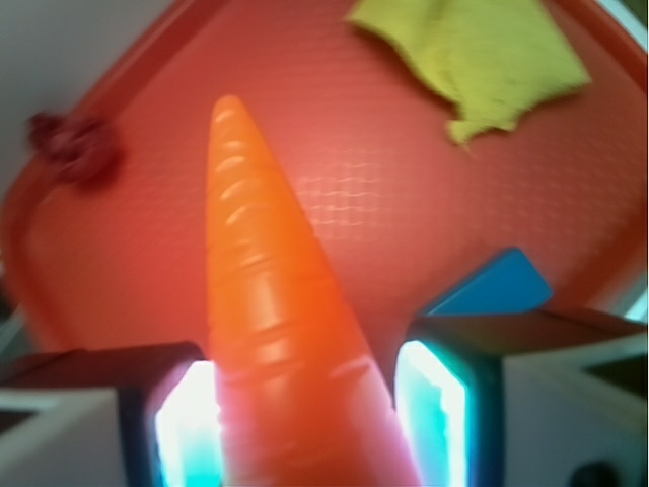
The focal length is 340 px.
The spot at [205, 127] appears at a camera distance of 22.2 cm.
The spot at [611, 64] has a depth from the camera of 17.3 cm.
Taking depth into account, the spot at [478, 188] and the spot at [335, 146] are 8.6 cm apart.
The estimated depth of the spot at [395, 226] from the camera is 19.2 cm.
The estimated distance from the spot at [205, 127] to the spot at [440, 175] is 15.4 cm.
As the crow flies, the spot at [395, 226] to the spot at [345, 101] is 8.2 cm.
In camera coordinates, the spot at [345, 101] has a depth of 20.2 cm.
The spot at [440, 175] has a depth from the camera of 18.9 cm.
